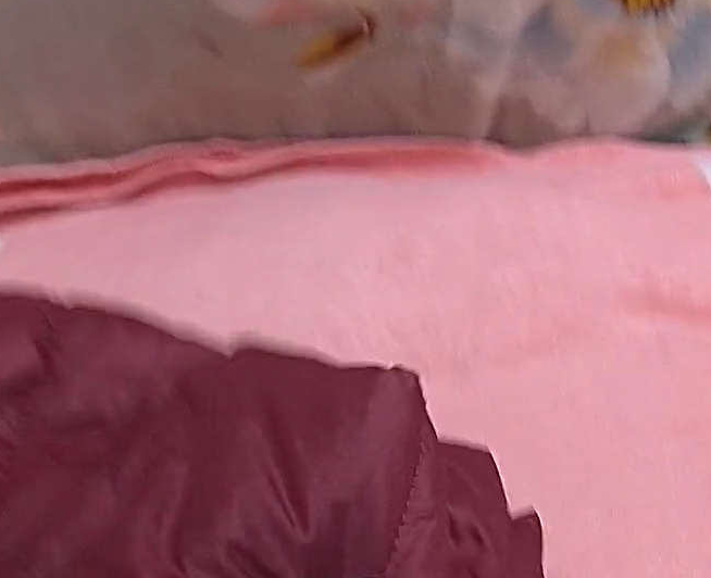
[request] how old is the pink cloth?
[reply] Can't tell from a photo.
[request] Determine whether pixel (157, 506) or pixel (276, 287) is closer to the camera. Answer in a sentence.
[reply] Between pixel (157, 506) and pixel (276, 287), the one closer to the camera is pixel (157, 506).
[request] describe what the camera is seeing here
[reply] It's a close view of layered fabrics. A shiny dark maroon piece lies over a smooth light pink cloth, and a greyish patterned fabric runs along the top. The view is a bit blurry, especially toward the top.
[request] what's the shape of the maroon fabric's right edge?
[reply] It's jagged and stepped, dropping down toward the bottom of the view.
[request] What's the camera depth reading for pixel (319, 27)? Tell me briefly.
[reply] Looking through the camera, pixel (319, 27) is about 14.8 inches away.
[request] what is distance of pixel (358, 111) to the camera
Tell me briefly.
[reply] From the lens, pixel (358, 111) is about 16.7 inches away.
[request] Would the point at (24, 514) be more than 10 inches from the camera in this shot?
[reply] No.
